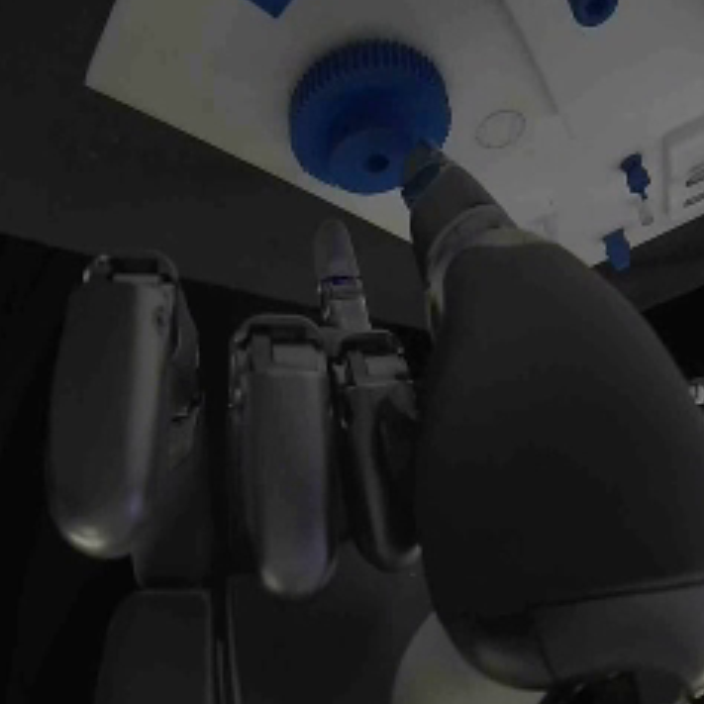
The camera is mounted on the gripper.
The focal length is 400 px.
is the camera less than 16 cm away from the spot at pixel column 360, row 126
yes
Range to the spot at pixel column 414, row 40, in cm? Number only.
11.3
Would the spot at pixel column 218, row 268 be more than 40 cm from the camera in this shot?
no
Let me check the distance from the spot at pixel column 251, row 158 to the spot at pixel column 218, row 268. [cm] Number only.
10.6
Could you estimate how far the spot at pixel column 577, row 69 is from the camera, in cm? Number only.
10.9
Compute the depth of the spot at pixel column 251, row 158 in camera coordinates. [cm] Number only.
16.0
